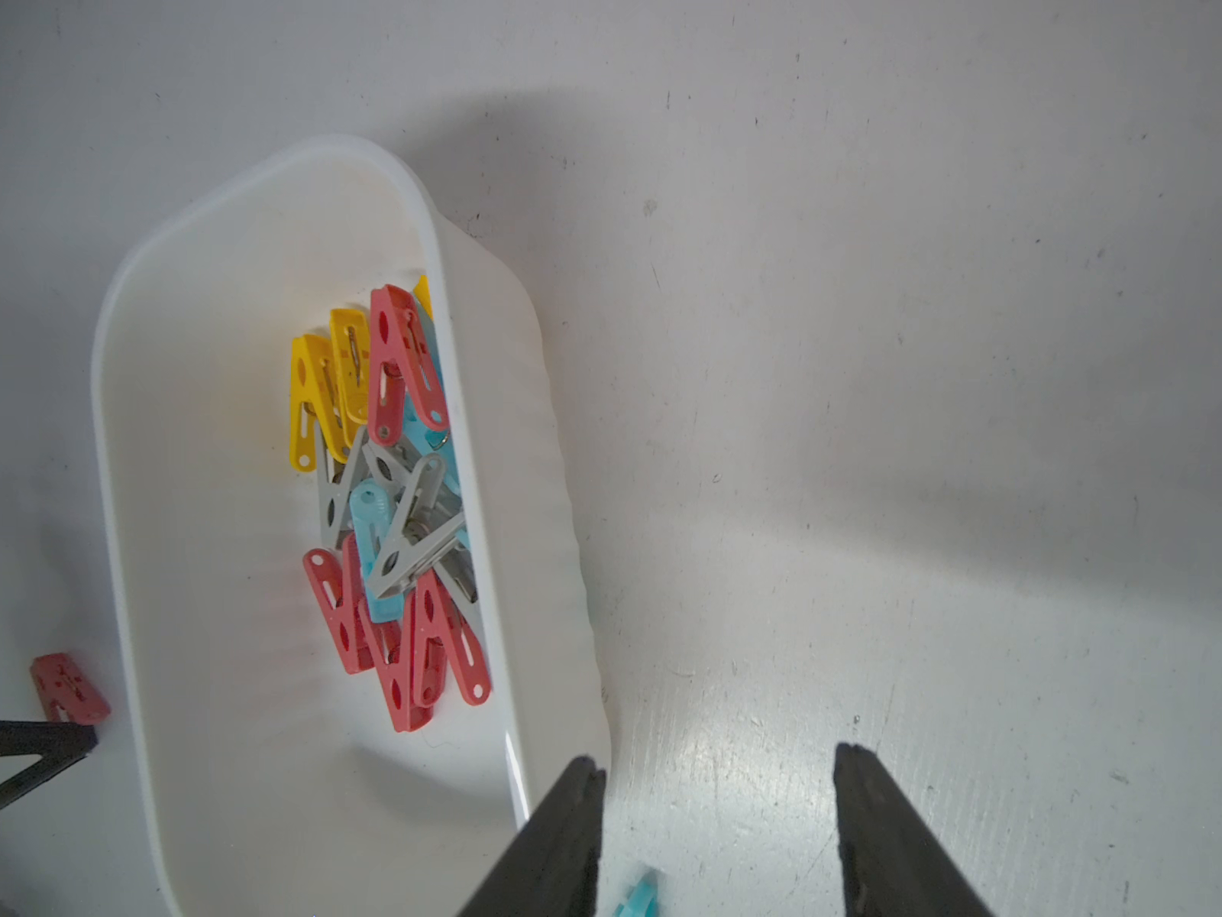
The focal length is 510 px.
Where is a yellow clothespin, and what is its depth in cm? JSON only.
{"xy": [347, 319], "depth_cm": 21.3}
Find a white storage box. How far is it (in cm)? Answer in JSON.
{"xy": [311, 810], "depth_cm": 20.6}
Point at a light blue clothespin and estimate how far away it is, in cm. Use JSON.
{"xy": [372, 510], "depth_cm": 19.7}
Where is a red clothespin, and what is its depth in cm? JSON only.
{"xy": [72, 701], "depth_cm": 28.6}
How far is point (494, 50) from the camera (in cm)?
20.1
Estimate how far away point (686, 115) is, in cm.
17.8
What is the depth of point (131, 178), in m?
0.267
